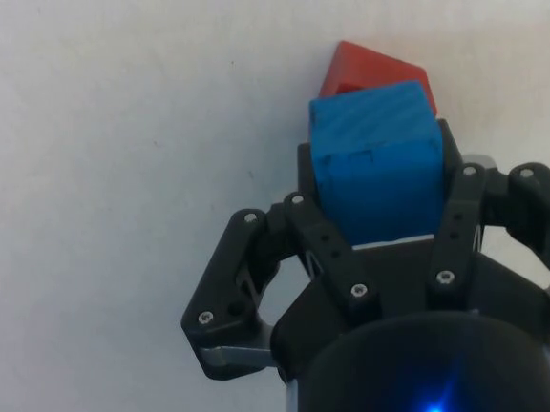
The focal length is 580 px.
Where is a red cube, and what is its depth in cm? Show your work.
Position in the image: (367, 71)
Edges: (328, 68), (428, 83)
Span in the image = √((428 - 328)² + (83 - 68)²) = 101 px
Actual span ≈ 5.1 cm
Distance = focal length · actual span / span in the image = 580 · 5.1 / 101 = 29.3 cm
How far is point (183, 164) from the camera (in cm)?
35.3
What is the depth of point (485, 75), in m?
0.312
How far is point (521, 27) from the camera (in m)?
0.295
